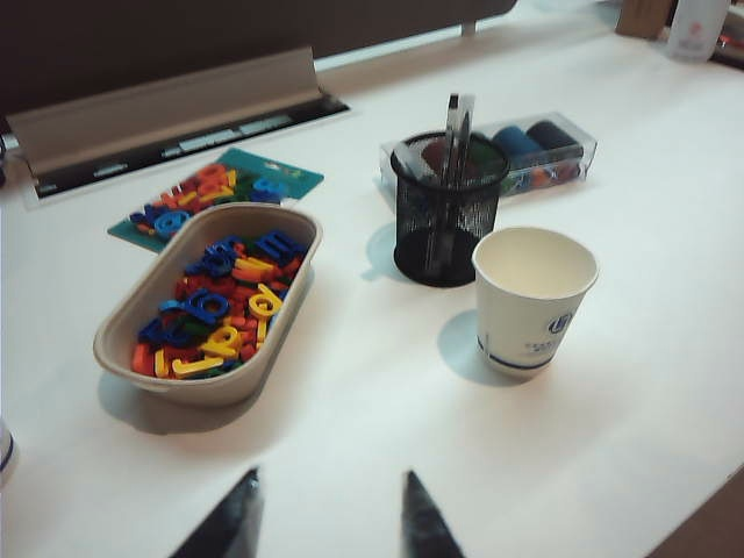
Input: How long would the white paper cup be if I held it up to a ruler? Roughly is fine.
Output: Roughly 9 cm
Input: Looking at the white paper cup, how wide is it? Roughly is fine.
Output: Roughly 7 cm
Input: If you measured from the camera, would the white paper cup or the pen container be closer?
Output: The white paper cup
